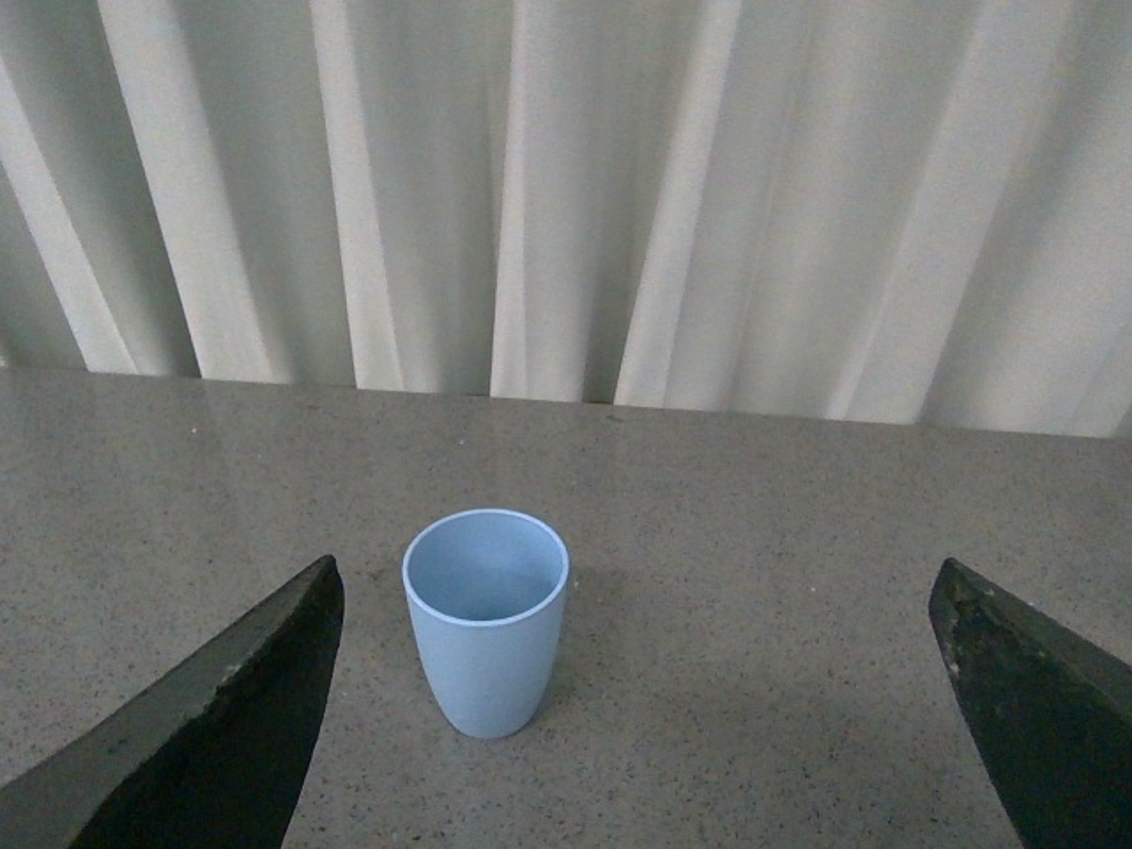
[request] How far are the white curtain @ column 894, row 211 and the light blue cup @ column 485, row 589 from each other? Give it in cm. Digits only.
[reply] 44.7
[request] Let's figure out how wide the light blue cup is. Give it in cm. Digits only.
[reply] 6.7
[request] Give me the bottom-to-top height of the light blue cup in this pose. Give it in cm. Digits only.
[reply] 10.6
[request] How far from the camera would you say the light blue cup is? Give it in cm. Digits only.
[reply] 39.1
